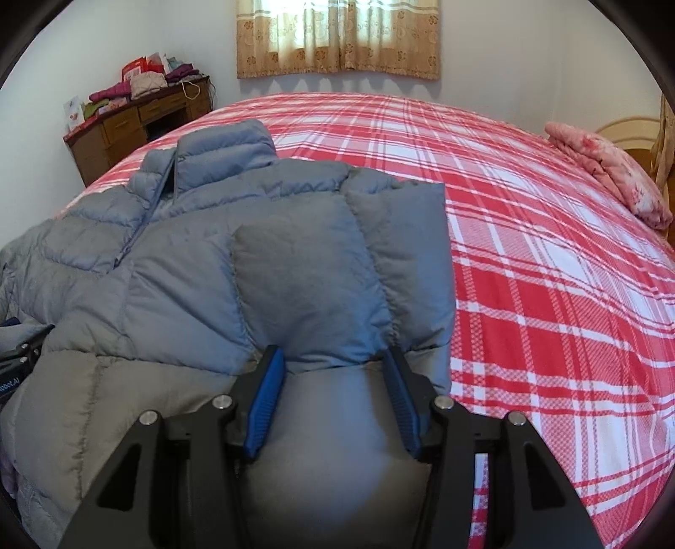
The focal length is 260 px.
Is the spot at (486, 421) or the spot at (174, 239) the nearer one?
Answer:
the spot at (486, 421)
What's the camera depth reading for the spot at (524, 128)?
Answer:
1278 mm
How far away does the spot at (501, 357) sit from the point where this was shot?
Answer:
119 mm
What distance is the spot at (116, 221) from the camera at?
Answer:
190 mm
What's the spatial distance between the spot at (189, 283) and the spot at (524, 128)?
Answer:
2317 mm
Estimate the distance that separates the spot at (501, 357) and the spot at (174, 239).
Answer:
209 mm
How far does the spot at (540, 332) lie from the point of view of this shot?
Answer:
125 mm
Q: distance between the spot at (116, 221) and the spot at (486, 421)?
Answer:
317 mm
